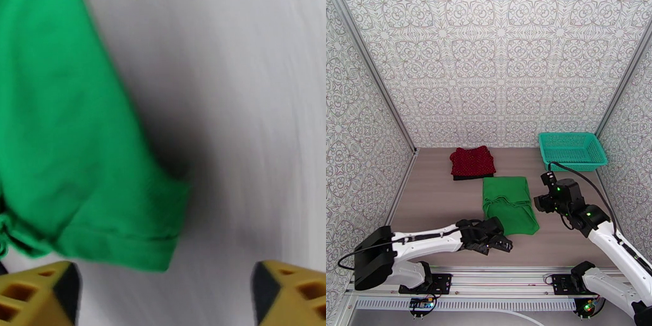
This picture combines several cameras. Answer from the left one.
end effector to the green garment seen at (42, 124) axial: 8 cm
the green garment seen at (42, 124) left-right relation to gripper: Left
